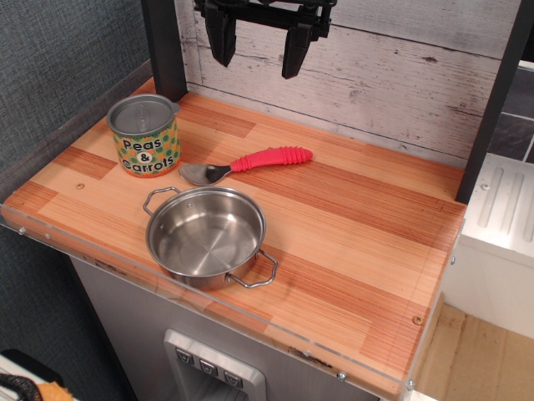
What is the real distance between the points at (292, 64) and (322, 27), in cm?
3.6
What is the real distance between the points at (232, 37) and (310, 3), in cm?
8.2
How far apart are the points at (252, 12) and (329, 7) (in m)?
0.056
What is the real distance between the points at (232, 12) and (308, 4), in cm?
5.8
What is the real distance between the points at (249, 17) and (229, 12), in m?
0.015
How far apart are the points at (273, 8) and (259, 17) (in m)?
0.011
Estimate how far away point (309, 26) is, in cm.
35.4
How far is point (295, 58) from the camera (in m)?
0.378
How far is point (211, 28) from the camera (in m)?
0.374
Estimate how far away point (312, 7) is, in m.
0.360
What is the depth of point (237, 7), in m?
0.366
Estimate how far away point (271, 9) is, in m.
0.367
